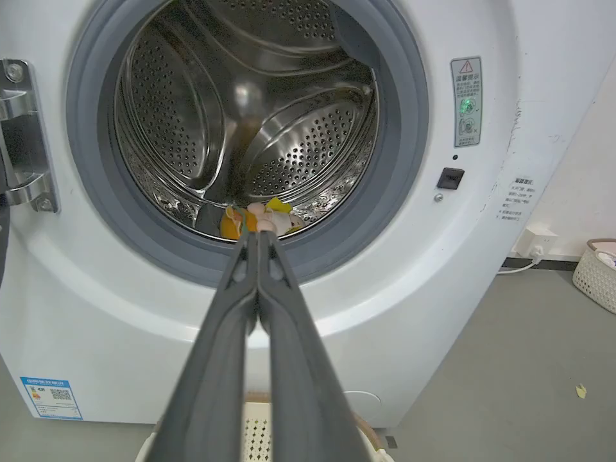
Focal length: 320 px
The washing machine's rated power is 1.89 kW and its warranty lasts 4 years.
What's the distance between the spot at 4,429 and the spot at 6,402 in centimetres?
4.9cm
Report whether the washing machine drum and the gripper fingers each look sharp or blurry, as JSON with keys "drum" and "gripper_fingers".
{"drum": "sharp", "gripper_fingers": "blurry"}
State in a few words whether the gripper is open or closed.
Closed, fingertips together
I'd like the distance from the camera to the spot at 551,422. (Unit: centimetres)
68.9cm
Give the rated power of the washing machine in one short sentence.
The washing machine's rated power is 1.89 kW.
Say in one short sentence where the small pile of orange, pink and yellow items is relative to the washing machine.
The small colourful pile is inside the washing machine, at the bottom of its drum.
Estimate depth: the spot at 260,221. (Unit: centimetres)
55.3cm
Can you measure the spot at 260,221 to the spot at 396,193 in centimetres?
27.6cm
